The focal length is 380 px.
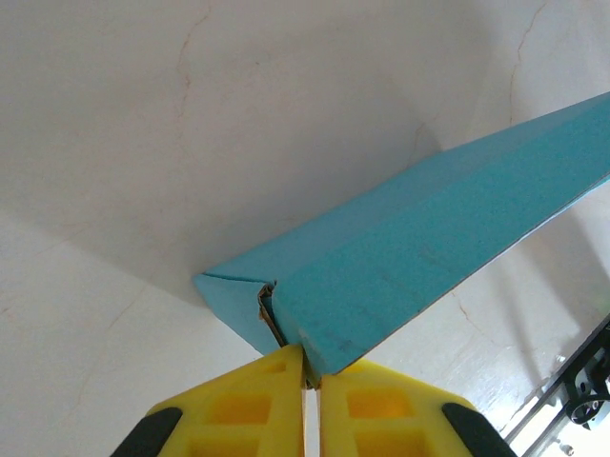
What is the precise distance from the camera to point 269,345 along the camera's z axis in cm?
11.5

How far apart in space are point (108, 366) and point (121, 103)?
13.6 centimetres

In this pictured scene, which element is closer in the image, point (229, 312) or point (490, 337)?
point (229, 312)

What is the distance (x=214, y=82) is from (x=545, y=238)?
1.041 ft

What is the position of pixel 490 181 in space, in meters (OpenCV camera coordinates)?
(0.056, -0.014, 0.112)

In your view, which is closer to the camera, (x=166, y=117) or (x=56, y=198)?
(x=56, y=198)

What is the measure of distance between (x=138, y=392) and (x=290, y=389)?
0.538 feet

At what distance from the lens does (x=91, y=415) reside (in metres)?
0.188

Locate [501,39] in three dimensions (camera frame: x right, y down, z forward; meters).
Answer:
(0.166, -0.160, 0.314)

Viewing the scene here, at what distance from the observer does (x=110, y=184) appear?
7.49 inches

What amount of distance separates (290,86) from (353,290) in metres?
0.179

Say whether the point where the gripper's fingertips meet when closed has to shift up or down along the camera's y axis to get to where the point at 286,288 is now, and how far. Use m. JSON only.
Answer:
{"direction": "up", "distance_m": 0.021}

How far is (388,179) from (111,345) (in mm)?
198

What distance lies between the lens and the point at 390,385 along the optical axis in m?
0.071

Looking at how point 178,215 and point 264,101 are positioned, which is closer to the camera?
point 178,215

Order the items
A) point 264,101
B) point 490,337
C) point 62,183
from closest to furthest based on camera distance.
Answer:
point 62,183
point 264,101
point 490,337

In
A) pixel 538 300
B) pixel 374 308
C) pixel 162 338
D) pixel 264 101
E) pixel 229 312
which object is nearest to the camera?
pixel 374 308

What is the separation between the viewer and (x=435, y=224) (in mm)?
100

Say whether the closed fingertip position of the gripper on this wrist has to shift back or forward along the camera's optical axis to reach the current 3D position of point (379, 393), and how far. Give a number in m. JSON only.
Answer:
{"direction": "back", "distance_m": 0.023}

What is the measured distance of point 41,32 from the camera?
177mm

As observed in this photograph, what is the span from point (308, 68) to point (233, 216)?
10.6 cm

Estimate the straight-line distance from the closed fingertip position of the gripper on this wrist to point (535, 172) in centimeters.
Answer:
8.9

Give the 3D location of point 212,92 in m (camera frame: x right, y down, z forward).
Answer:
(-0.053, -0.077, 0.212)

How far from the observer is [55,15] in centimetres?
17.9

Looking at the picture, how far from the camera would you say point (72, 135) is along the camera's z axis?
0.183m

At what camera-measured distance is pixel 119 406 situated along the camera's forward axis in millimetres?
193

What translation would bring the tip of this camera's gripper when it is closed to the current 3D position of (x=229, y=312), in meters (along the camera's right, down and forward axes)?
(-0.034, 0.002, 0.068)
